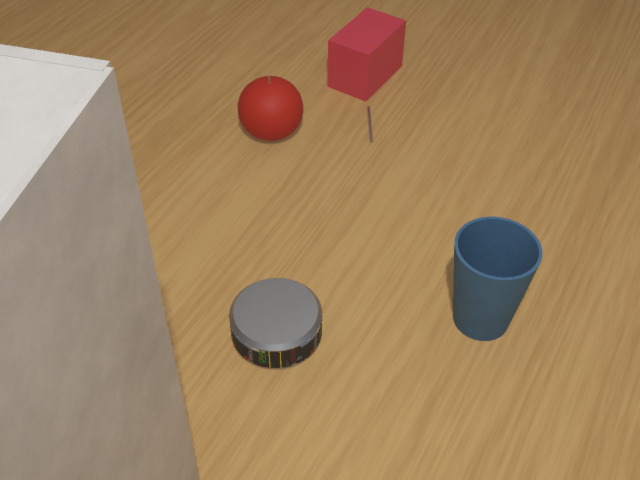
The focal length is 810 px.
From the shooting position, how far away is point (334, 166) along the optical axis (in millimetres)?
924

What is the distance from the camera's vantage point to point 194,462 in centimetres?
61.9

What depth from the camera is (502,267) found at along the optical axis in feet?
2.475

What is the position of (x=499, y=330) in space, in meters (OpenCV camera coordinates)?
(0.165, 0.083, 0.743)

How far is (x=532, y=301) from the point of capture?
2.585ft

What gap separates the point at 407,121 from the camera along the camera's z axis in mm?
982

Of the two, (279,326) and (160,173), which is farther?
(160,173)

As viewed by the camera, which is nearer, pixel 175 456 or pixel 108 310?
pixel 108 310

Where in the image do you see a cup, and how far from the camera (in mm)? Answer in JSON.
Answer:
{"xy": [495, 256], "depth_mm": 751}

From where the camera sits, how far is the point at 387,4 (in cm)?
117.1

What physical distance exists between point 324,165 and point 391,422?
33.9 centimetres

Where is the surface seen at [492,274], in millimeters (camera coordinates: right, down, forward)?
(163, 33, 765)

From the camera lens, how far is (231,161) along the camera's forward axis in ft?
3.046

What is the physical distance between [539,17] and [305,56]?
0.347m

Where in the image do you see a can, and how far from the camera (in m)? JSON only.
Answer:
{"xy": [276, 323], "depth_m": 0.723}

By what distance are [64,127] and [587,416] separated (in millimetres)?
536

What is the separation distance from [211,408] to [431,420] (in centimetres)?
19.1

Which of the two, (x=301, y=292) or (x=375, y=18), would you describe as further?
(x=375, y=18)

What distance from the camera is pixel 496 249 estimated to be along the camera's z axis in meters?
0.746
